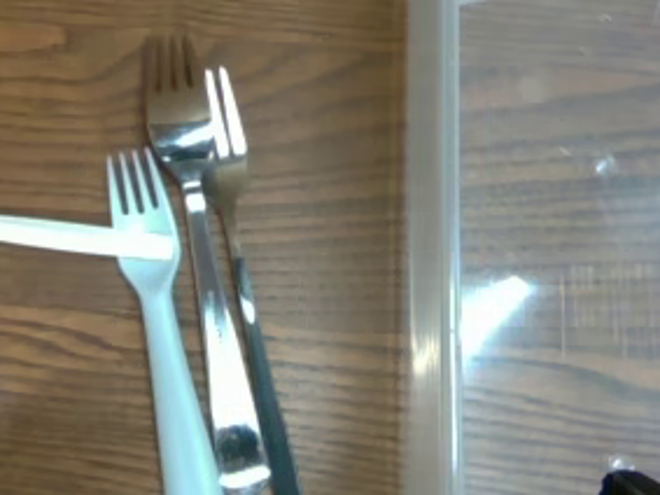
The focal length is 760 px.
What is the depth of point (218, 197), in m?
0.31
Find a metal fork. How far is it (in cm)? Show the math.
Pixel: (180, 122)
Edges: (162, 40), (256, 491)
Size in the image = √((256 − 162)² + (491 − 40)²) = 461 px
Physical size ≈ 18.7 cm
Distance from the camera = focal length × physical size ÷ size in the image = 760 × 18.7 ÷ 461 = 30.8 cm
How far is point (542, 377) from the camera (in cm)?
29.3
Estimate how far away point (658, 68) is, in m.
0.32
